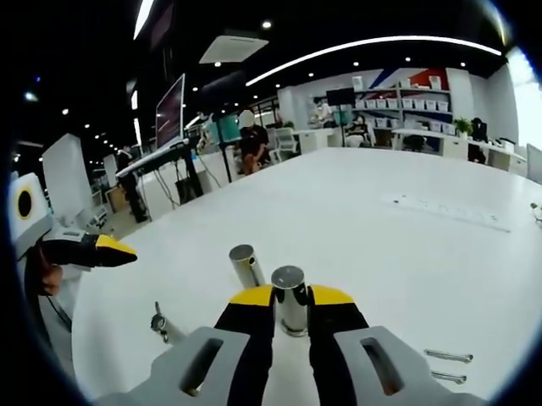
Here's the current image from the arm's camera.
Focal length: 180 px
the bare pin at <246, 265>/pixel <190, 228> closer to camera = The bare pin at <246, 265>
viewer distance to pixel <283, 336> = 0.12 metres
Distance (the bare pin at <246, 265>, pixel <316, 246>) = 0.12 metres
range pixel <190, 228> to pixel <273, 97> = 6.25 metres
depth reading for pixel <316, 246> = 0.22 metres
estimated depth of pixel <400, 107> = 3.37 metres
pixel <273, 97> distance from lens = 5.31 metres
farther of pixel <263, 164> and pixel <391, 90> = Pixel <391, 90>
